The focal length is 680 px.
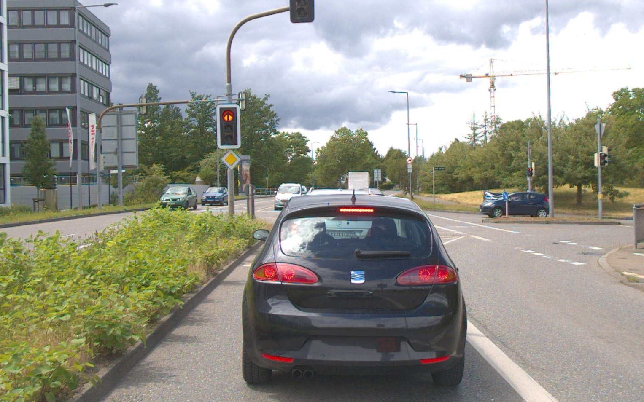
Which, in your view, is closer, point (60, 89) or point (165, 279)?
point (165, 279)

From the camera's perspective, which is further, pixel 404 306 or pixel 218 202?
pixel 218 202

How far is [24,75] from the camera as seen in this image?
72051 millimetres

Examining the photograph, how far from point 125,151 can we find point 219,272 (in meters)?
33.0

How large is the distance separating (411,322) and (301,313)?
767mm

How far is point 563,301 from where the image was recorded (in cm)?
960

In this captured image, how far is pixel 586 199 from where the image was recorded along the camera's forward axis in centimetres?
5193

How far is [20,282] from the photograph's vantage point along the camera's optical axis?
7.24 meters

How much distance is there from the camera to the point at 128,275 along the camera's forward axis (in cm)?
800

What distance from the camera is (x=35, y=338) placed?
5.27 meters

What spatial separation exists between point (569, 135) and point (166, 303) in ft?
152

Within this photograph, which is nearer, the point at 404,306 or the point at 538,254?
the point at 404,306

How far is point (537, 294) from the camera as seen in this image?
10.0 meters

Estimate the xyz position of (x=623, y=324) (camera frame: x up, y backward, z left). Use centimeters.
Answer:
(-136, -783, -348)

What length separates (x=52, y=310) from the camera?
5717 millimetres

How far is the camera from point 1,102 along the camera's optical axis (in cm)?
5394

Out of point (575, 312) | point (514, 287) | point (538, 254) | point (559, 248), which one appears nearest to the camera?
point (575, 312)

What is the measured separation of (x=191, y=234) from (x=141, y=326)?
327 inches

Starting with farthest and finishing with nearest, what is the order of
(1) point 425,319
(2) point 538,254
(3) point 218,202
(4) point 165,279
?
1. (3) point 218,202
2. (2) point 538,254
3. (4) point 165,279
4. (1) point 425,319

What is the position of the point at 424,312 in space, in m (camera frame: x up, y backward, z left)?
(-0.76, -4.85, -0.73)

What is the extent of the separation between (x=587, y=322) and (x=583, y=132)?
138 feet

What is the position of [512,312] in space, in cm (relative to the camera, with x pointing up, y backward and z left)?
(-134, -858, -241)

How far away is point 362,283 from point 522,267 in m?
9.45
